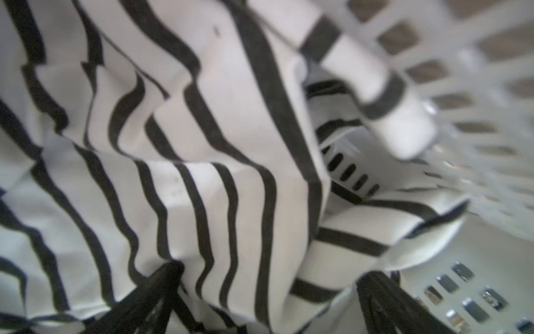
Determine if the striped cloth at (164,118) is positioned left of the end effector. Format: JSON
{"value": true}

